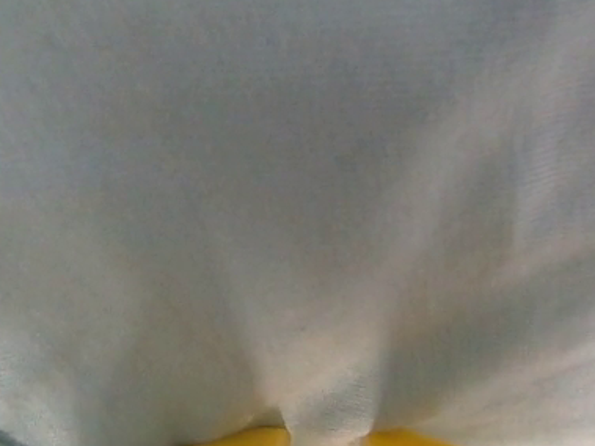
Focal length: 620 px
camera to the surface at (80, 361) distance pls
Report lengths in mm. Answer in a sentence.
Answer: From the viewpoint of this photo, the surface at (80, 361) is 81 millimetres away.
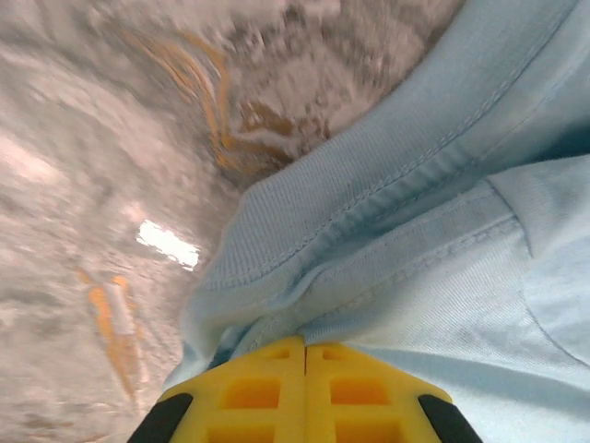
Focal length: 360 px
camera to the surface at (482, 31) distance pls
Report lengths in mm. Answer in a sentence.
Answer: From the viewpoint of this photo, the surface at (482, 31) is 80 millimetres away.
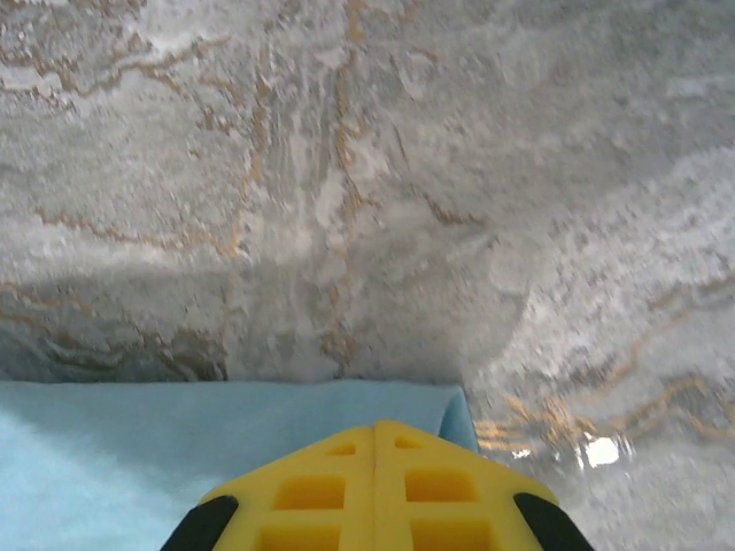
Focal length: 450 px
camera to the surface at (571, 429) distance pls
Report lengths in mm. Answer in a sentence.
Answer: From the viewpoint of this photo, the surface at (571, 429) is 140 millimetres away.
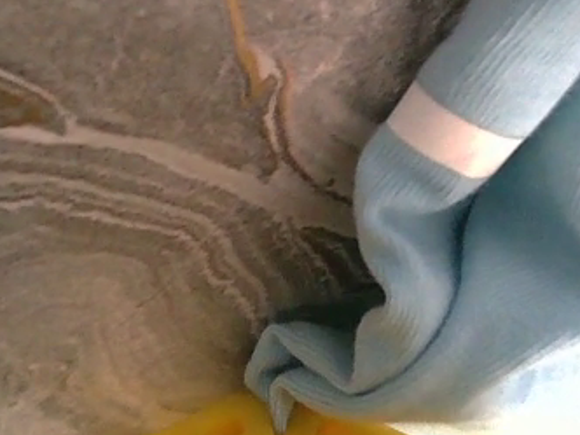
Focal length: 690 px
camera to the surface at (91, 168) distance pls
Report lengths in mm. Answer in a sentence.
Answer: From the viewpoint of this photo, the surface at (91, 168) is 57 millimetres away.
